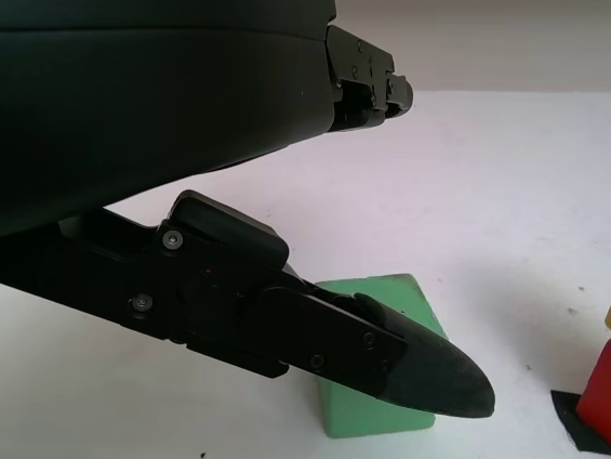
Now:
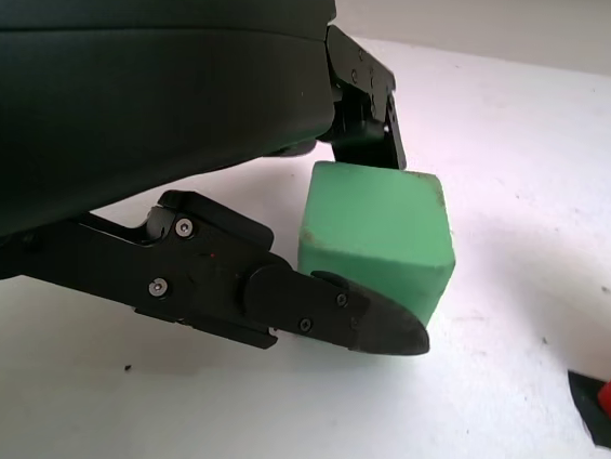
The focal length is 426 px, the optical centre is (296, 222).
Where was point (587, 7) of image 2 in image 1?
[520, 41]
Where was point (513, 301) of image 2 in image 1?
[498, 335]
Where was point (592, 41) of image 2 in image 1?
[530, 69]
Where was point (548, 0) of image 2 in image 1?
[485, 40]
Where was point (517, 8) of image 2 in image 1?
[460, 50]
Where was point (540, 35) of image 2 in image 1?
[484, 69]
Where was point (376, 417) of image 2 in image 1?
out of view
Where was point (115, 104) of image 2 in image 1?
on the gripper
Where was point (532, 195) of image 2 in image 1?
[501, 230]
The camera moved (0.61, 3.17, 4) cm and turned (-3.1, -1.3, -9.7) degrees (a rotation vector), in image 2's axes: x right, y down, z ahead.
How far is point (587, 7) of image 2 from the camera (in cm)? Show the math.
In image 1: (520, 41)
Lens distortion: small
Corrected for the turn = (520, 41) rotated by (3.1, 1.3, 9.7) degrees = (568, 54)
Disparity in y = 54 − 7 = 47 px
Pixels from centre = 54 − 222 = -168 px
Depth = (focal length × move down − pixels from centre × move ahead) / disparity = (426 × 3.17 − (-168) × 4) / 47 = (1350.42 − (-672)) / 47 = 2022.42 / 47 = 43.0 cm
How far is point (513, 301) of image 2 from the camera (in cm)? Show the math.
In image 1: (498, 335)
Lens distortion: small
Corrected for the turn = (498, 335) rotated by (3.1, 1.3, 9.7) degrees = (487, 345)
Disparity in y = 345 − 301 = 44 px
Pixels from centre = 345 − 222 = 123 px
Depth = (focal length × move down − pixels from centre × move ahead) / disparity = (426 × 3.17 − 123 × 4) / 44 = (1350.42 − 492) / 44 = 858.42 / 44 = 19.5 cm
